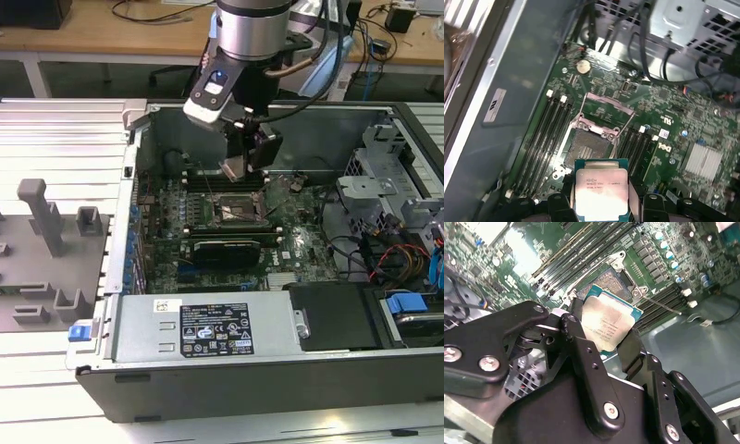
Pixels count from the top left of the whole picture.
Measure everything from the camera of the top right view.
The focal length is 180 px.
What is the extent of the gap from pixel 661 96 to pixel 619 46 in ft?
0.33

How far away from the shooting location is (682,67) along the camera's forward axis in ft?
0.94

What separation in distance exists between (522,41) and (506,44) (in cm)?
2.7

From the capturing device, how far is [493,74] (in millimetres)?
118

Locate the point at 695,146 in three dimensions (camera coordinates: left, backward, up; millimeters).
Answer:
(-146, -255, -47)

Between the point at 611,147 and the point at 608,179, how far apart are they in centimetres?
12.1

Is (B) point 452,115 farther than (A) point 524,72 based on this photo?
No

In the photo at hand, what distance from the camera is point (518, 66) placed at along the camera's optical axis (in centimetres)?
16.6

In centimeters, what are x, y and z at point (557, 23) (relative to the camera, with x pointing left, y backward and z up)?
(4.1, -22.0, 10.9)

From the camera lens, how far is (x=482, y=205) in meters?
0.21

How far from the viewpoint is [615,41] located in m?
0.29

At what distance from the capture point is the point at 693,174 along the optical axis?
26.5cm

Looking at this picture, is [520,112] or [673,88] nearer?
[520,112]

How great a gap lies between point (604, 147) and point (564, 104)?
8.5cm

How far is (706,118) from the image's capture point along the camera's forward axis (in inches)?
10.65

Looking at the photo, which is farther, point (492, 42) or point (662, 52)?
point (662, 52)

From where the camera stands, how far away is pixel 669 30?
0.19 metres
